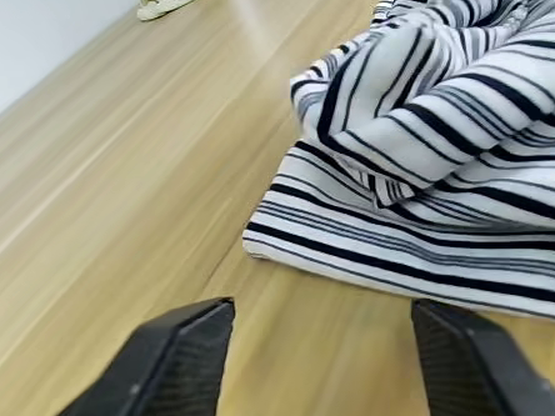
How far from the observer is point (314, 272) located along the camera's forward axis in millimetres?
148

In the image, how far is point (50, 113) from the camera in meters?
0.55

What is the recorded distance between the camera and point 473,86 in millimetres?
112

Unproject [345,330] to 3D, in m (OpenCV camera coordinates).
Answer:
(0.024, 0.043, 0.126)

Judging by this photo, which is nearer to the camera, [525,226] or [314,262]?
[525,226]

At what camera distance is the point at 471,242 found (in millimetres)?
117

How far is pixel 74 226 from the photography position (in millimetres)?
284

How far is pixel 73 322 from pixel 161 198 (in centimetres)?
9.0

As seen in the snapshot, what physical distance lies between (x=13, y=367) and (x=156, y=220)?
0.10 m

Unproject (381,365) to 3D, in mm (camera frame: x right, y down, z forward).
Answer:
(33, 50, 111)

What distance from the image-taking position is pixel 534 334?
96 mm

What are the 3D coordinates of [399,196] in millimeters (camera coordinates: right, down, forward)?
(45, -4, 136)

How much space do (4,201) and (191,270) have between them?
0.30 meters

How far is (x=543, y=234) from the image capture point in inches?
4.22

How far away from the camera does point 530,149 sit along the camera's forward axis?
0.364ft

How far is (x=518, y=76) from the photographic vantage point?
10.7 centimetres

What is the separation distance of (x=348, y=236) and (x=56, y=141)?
0.41 metres

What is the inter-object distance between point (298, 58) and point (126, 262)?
201 mm

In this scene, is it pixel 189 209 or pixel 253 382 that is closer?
pixel 253 382

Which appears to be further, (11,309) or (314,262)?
(11,309)

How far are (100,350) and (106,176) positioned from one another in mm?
175

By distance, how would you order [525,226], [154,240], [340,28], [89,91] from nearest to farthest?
1. [525,226]
2. [154,240]
3. [340,28]
4. [89,91]

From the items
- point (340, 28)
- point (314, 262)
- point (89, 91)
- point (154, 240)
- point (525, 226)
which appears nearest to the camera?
point (525, 226)
